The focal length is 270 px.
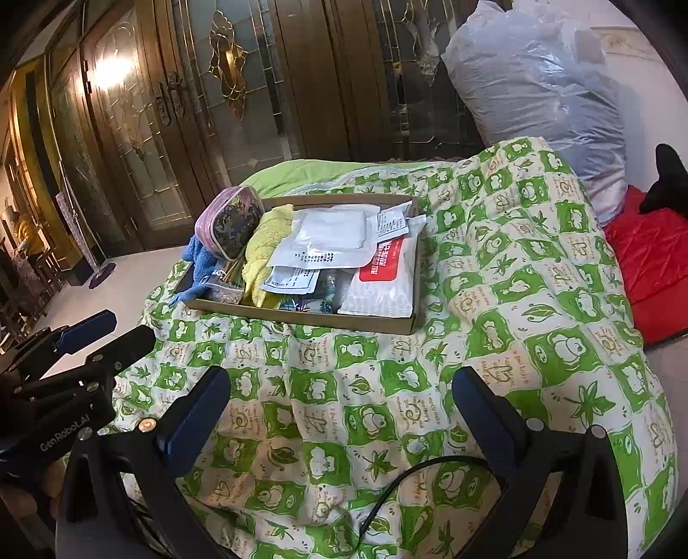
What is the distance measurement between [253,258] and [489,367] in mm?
256

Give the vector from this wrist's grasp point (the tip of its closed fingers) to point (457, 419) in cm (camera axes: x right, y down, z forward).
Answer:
(8.1, 5.4, 2.9)

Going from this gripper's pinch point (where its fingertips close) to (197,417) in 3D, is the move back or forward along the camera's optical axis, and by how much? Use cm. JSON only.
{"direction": "back", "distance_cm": 5.7}

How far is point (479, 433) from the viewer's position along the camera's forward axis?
2.92 inches

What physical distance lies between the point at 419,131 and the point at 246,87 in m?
0.778

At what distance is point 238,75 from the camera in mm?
812

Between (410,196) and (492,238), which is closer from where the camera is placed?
(492,238)

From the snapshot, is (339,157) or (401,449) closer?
(401,449)

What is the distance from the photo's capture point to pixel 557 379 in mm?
105

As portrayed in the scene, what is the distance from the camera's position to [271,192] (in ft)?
1.619

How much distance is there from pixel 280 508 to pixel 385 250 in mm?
252

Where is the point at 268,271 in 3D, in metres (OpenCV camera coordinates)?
(-0.080, -0.021, 0.285)

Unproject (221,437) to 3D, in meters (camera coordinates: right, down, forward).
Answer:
(-0.109, 0.133, 0.197)

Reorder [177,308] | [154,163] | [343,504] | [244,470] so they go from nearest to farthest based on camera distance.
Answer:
[343,504]
[244,470]
[177,308]
[154,163]

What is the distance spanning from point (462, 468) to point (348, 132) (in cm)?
112.7

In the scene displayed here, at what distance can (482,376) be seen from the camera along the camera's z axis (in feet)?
0.485

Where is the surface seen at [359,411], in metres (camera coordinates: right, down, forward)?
(0.015, 0.101, 0.204)

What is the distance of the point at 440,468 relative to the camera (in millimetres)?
141

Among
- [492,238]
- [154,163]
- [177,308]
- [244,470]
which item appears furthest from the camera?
[154,163]

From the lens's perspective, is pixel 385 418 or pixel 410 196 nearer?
pixel 385 418

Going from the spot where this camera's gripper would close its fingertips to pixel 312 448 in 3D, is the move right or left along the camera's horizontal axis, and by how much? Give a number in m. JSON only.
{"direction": "left", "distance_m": 0.023}

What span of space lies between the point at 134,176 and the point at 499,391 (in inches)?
78.09

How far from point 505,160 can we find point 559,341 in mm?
276

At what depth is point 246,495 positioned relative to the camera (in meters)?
0.153

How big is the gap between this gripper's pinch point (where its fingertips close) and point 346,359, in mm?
116

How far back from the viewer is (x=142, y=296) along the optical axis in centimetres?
123.6

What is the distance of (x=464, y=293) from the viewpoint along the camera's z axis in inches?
8.75
